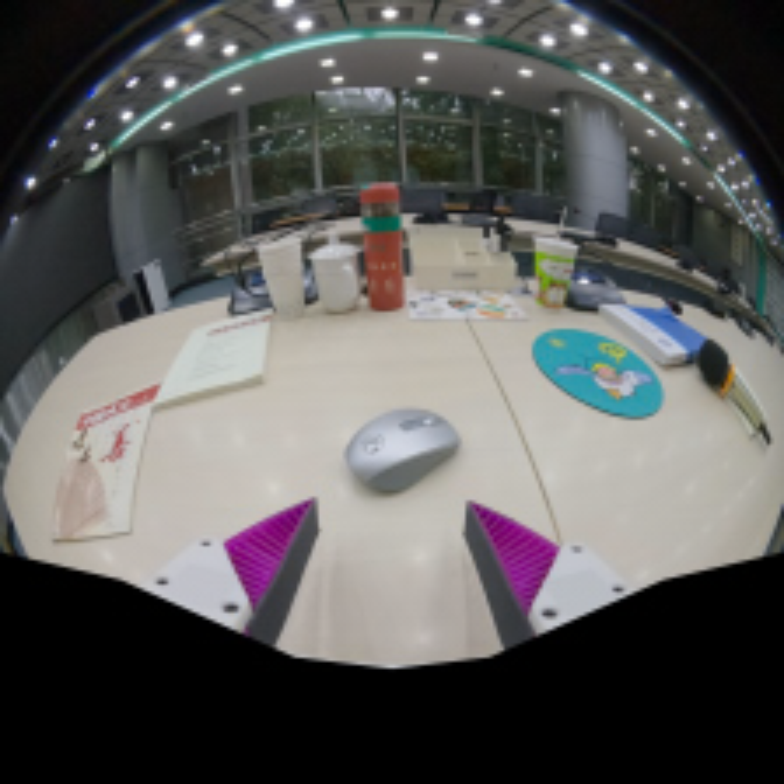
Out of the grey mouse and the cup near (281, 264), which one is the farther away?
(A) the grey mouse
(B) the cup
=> (B)
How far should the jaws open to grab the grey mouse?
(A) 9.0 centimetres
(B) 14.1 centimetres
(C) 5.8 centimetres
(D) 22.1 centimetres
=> (C)
